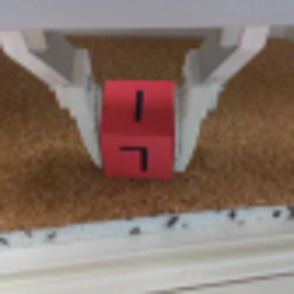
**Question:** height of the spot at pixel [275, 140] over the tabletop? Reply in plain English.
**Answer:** It's 0.0 cm up.

